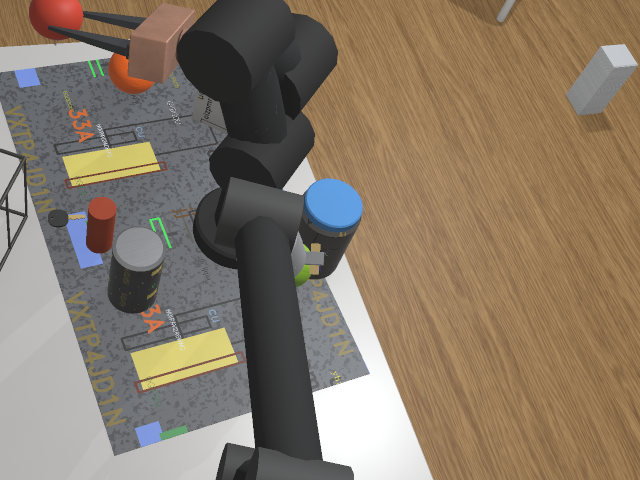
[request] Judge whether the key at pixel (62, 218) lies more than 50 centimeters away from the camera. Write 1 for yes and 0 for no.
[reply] 1
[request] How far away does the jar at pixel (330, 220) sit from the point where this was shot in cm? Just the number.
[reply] 118.1
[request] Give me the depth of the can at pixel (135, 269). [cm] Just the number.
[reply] 109.3
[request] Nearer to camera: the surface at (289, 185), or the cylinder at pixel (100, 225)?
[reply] cylinder at pixel (100, 225)
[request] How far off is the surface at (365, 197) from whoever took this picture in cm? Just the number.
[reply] 248.5
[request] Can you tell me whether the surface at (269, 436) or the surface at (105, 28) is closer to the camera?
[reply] surface at (269, 436)
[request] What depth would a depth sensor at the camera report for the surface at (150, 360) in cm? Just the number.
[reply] 116.2
